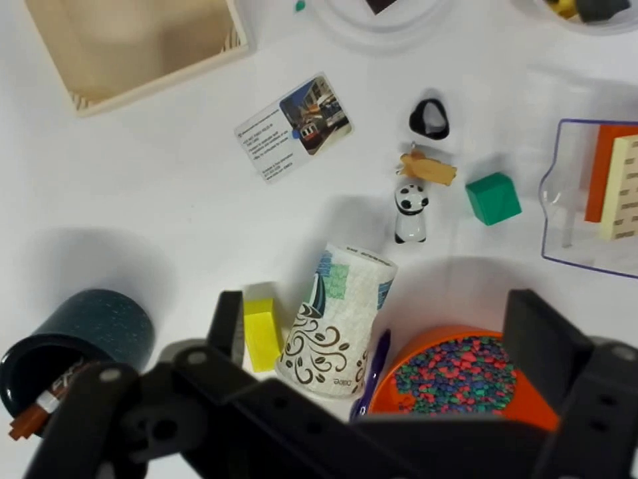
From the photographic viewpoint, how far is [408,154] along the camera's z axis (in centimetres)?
40.2

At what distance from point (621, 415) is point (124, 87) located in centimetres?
38.7

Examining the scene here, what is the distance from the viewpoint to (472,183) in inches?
16.48

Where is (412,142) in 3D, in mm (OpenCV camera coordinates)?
(76, -80, 409)

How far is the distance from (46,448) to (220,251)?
0.36 metres

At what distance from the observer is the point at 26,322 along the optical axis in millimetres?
452

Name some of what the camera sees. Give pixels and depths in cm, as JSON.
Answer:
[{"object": "panda figurine", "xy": [411, 213], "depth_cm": 41.5}, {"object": "yellow block", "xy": [261, 332], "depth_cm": 43.4}]

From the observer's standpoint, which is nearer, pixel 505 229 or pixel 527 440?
pixel 527 440

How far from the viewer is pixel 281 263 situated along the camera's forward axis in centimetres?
44.2

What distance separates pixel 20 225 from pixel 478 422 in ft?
1.45

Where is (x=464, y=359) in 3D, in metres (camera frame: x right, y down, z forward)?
(0.136, 0.113, 0.468)

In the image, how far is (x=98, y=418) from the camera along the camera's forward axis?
0.296 ft

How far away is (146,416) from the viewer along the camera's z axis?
10.6cm

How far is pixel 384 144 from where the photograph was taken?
409 millimetres

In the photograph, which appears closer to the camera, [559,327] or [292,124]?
[559,327]

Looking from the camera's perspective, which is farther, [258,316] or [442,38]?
[258,316]

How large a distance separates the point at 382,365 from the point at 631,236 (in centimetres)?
23.3

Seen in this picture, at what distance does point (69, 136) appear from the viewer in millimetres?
394
